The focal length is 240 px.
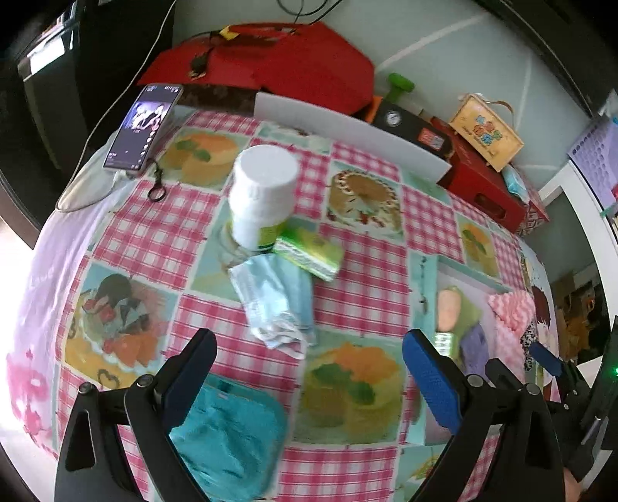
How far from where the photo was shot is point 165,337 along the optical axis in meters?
0.185

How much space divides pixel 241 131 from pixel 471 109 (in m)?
0.581

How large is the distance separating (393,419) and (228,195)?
1.041 feet

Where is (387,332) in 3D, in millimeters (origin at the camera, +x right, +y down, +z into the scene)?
(89, 74, 246)

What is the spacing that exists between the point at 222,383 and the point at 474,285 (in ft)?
1.175

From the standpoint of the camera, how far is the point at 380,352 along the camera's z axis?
0.234 m

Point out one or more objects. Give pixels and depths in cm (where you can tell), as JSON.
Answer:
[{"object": "white bottle", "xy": [263, 193], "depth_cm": 16.4}, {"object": "phone", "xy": [143, 128], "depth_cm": 22.7}, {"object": "teal fabric pouch", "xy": [228, 436]}, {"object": "small green pack", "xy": [309, 251]}]

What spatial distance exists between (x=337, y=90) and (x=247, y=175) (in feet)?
0.938

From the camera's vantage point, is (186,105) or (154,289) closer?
(154,289)

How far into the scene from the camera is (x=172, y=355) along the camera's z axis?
0.181 metres

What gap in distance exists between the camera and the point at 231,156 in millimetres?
288

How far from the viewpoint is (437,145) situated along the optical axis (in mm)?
373

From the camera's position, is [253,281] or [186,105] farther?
[186,105]

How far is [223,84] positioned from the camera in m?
0.319

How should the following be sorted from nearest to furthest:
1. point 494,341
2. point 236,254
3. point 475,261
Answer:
1. point 236,254
2. point 494,341
3. point 475,261

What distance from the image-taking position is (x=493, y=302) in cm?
29.9

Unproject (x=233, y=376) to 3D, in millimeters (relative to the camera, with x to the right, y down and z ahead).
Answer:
(-67, 99, 190)

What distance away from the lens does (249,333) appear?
8.28 inches
